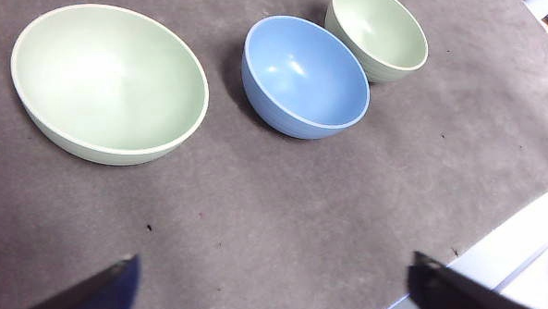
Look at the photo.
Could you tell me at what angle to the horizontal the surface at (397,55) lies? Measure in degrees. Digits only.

55

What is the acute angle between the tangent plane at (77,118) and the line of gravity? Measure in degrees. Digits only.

80

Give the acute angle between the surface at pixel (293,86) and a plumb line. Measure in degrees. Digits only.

79

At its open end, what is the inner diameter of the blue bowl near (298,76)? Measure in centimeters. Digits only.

13

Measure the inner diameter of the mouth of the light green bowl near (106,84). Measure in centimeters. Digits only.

13

